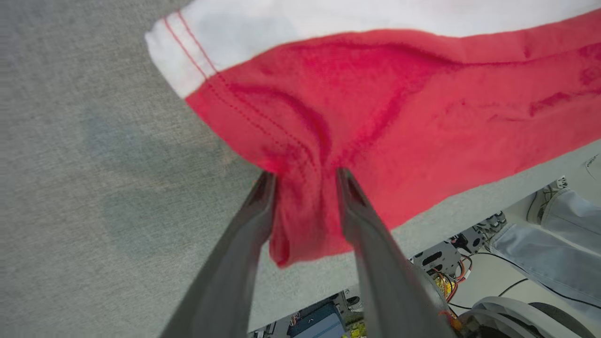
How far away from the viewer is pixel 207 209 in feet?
0.444

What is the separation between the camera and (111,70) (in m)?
0.101

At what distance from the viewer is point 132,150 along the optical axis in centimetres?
11.3

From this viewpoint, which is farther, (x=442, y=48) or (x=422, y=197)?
(x=422, y=197)

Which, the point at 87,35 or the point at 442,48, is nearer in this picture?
the point at 87,35

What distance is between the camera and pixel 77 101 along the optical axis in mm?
101

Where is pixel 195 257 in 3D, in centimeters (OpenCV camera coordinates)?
(-6.6, 6.1, 14.5)

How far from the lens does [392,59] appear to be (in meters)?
0.127

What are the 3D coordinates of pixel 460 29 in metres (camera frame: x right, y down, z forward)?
(0.098, -0.080, 0.135)

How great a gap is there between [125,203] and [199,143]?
5.2 cm

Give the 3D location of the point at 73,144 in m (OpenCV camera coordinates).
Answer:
(-0.108, -0.008, 0.106)

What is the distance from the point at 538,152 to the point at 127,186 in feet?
0.982

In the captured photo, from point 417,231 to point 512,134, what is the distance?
10.8 cm

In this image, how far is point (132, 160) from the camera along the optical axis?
0.115 m

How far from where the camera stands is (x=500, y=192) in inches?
8.94

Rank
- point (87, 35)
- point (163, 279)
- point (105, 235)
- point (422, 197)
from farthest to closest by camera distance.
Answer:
point (422, 197) → point (163, 279) → point (105, 235) → point (87, 35)

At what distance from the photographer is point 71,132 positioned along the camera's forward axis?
4.08 inches

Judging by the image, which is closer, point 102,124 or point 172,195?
point 102,124

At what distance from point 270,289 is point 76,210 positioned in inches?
5.35

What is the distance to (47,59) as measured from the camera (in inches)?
3.66

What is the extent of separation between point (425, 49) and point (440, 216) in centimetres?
15.2

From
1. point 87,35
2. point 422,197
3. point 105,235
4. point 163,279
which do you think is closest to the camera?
point 87,35

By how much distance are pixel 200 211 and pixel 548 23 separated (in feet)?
0.890
